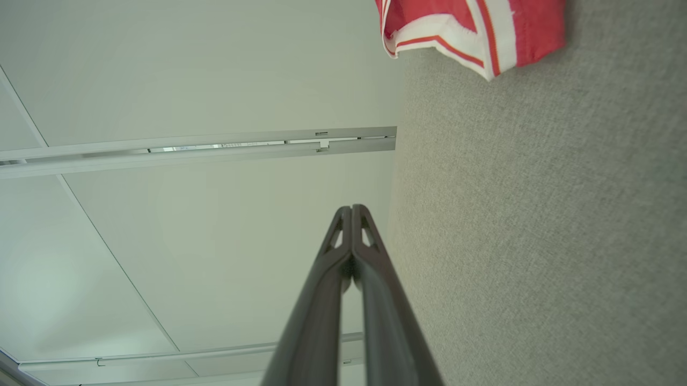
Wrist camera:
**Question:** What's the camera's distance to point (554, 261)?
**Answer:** I'd say 142 mm.

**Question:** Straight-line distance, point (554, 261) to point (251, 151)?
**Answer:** Just about 731 mm.

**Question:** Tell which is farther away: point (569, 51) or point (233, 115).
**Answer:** Point (233, 115), it's more distant.

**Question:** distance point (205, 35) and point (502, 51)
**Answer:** Around 688 mm.

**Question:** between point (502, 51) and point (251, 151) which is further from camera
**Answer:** Point (251, 151).

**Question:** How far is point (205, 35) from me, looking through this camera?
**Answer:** Depth: 608 mm.

